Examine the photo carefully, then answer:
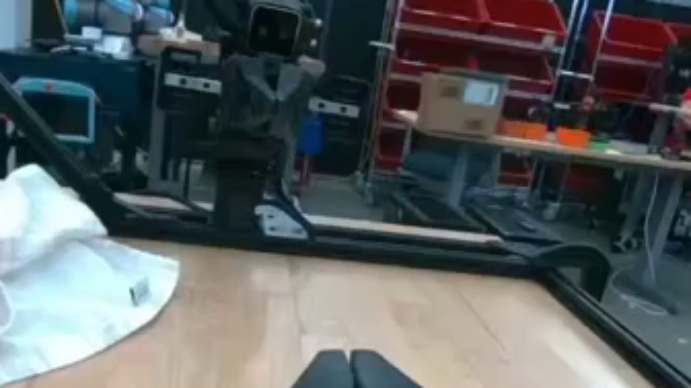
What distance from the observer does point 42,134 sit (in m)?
0.71

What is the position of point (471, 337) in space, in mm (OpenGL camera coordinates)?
(115, -133, -613)

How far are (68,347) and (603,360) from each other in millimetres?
460

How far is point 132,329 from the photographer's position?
0.51 m

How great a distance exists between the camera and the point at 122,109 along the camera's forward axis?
9.185 ft

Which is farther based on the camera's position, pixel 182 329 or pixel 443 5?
pixel 443 5

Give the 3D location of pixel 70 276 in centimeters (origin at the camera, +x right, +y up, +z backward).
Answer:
(-22.9, -6.8, -53.3)

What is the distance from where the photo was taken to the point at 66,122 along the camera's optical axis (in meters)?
2.66

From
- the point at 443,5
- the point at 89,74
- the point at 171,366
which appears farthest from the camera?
the point at 443,5

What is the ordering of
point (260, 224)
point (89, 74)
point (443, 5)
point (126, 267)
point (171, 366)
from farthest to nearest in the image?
point (443, 5), point (89, 74), point (260, 224), point (126, 267), point (171, 366)

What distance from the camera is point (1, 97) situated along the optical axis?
0.69m

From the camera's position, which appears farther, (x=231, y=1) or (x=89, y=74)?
(x=89, y=74)

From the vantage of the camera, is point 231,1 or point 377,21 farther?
point 377,21

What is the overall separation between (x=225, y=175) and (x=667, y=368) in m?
0.47

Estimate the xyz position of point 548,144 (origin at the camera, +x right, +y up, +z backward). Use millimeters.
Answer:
(902, 213, -3131)

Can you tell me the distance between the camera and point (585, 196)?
491.2 centimetres

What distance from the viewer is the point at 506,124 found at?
3253 millimetres

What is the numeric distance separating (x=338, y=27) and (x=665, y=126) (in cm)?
219.0

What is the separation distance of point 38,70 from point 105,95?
11.13 inches

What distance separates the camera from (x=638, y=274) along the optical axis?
401.8 centimetres

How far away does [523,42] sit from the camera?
4620 mm

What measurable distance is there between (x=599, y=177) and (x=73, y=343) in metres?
4.83

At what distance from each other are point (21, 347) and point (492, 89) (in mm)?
2754
